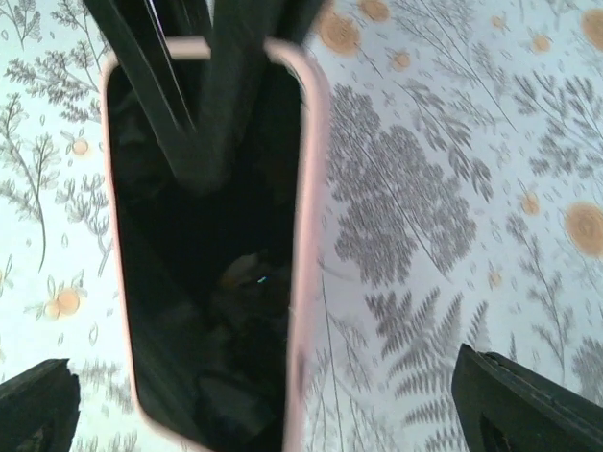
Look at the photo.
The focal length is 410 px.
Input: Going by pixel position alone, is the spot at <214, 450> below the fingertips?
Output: Yes.
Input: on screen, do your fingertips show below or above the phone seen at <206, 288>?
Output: Below.
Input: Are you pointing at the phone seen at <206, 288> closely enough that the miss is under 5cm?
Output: Yes.
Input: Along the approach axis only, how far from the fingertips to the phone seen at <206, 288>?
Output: Around 0.042m.
